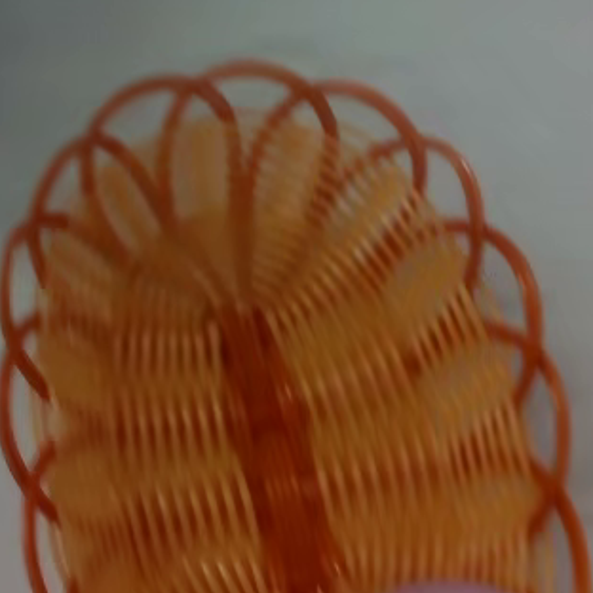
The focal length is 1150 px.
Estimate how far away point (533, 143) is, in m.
0.334
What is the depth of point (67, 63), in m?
0.348
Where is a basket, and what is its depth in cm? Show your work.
Position in the image: (270, 363)
Opposite edges: (0, 439), (542, 330)
Apparent size = sqrt((542 - 0)^2 + (439 - 330)^2) = 553 px
Physical size ≈ 14.2 cm
Distance from the camera = focal length * physical size / apparent size = 1150 * 14.2 / 553 = 29.5 cm
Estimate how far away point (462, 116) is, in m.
0.338
